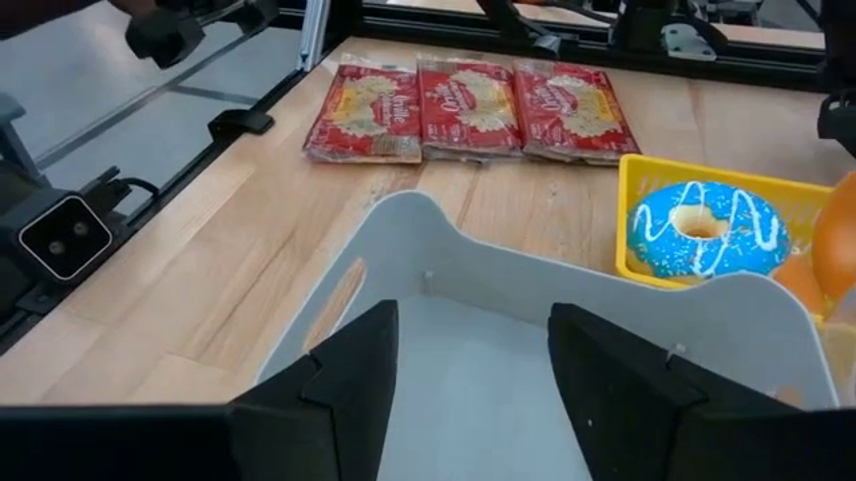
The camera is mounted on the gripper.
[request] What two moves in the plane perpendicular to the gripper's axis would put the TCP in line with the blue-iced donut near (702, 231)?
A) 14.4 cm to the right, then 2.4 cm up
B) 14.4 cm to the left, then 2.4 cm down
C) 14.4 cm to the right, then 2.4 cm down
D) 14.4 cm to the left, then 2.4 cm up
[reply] C)
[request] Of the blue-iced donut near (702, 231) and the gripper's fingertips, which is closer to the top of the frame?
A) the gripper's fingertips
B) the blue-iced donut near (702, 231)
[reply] B)
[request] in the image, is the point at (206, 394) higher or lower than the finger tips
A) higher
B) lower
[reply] B)
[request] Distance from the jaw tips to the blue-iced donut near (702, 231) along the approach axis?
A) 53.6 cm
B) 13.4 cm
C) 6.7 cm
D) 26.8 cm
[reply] B)
